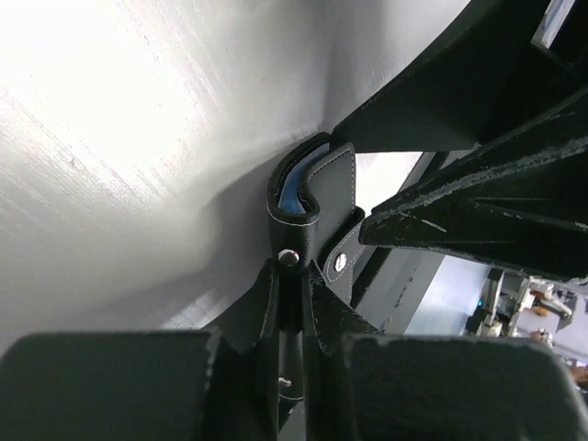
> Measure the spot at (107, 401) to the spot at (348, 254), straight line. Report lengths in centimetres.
That's roughly 15.2 cm.
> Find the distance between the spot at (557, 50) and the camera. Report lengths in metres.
About 0.141 m.
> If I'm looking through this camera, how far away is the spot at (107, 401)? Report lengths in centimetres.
It's 3.0 cm away.
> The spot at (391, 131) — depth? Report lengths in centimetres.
The depth is 16.3 cm.
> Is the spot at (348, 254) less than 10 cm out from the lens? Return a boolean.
false
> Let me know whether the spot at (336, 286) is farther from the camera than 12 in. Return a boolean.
false
